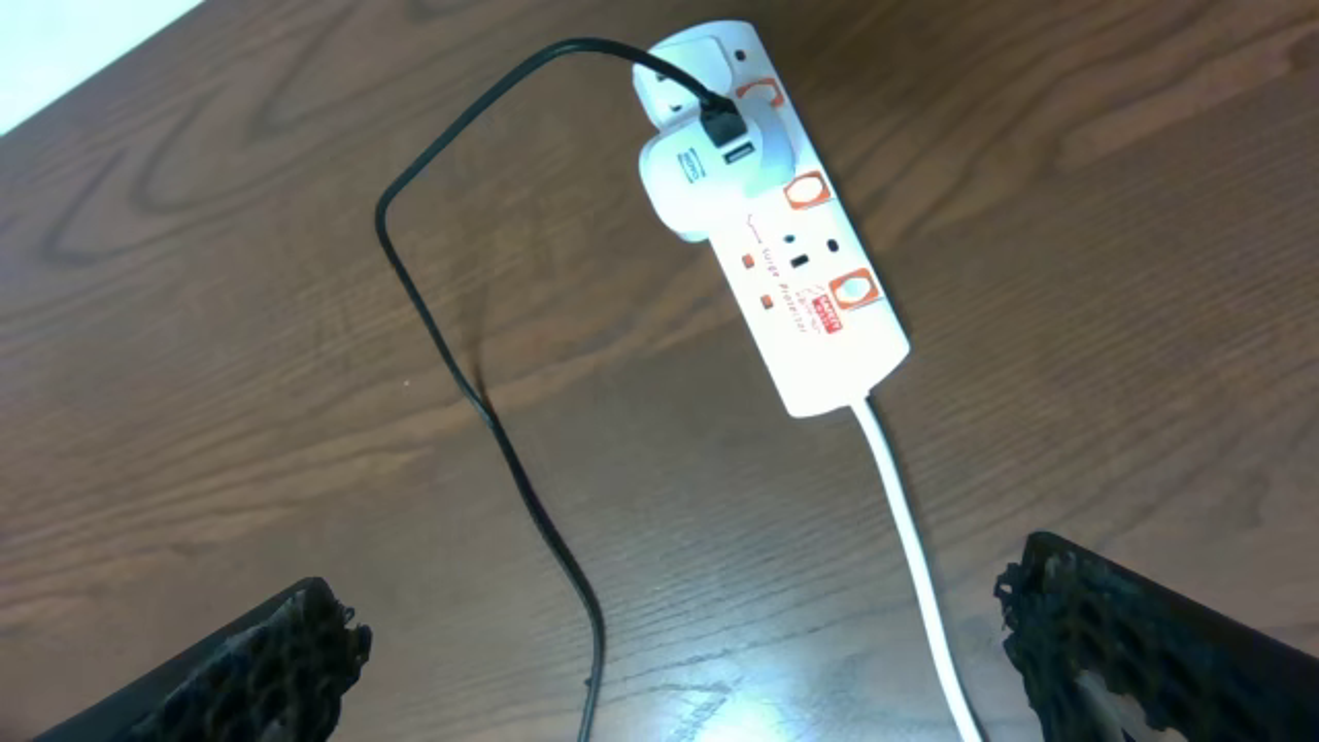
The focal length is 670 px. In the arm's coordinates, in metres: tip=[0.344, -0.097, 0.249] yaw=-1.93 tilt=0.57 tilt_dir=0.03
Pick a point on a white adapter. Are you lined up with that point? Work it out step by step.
White adapter: pixel (745, 194)
Going straight down, the gripper lands at: (774, 482)
Error right in the picture: about -0.008 m
Error up in the picture: about 0.133 m
Picture right, in the arm's axes = (cos(yaw), sin(yaw)) = (cos(-1.93), sin(-1.93)) = (-0.352, -0.936)
Picture up, in the arm's axes = (-sin(yaw), cos(yaw)) = (0.936, -0.352)
Move = error right * picture right + error up * picture up = -0.008 * (-0.352, -0.936) + 0.133 * (0.936, -0.352) = (0.127, -0.039) m
Goal = tip + move = (0.344, -0.097) + (0.127, -0.039) = (0.471, -0.136) m
Length of the move = sqrt(0.127^2 + (-0.039)^2) = 0.133 m
Lined up (within 0.02 m)? 0.133 >= 0.02, so no
